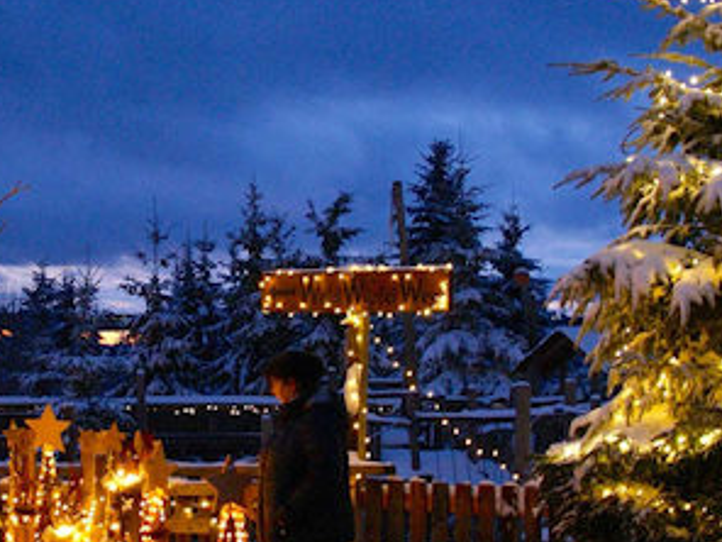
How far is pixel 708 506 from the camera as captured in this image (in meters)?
10.0

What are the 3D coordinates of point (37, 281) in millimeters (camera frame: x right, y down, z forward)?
(-11414, 396, 44634)

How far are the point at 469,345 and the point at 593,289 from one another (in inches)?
817

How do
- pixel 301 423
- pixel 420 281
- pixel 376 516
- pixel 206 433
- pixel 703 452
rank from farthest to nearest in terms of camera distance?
pixel 206 433
pixel 420 281
pixel 376 516
pixel 703 452
pixel 301 423

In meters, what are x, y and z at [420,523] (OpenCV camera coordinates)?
(0.53, 2.33, 12.04)

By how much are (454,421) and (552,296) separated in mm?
15569

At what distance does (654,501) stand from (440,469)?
11.5m

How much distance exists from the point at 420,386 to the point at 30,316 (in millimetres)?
19068

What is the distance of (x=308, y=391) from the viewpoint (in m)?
7.59

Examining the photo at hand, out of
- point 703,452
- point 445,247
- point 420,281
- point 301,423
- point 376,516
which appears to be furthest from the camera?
point 445,247

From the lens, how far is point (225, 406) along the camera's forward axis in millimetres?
22585

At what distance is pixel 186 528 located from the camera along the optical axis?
8.39 metres

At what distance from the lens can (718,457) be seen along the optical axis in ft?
33.9

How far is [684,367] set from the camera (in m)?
11.2

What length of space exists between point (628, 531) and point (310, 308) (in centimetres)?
533

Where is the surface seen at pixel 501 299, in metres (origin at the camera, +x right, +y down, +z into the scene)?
(3.53, 0.72, 33.55)

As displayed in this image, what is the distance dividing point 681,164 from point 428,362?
68.4 ft

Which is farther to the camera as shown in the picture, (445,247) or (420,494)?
(445,247)

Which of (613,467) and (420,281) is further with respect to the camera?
(420,281)

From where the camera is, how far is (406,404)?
85.4 ft

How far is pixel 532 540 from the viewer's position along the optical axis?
1161cm

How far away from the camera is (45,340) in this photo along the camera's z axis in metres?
40.2

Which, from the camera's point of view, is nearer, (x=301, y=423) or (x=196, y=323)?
(x=301, y=423)
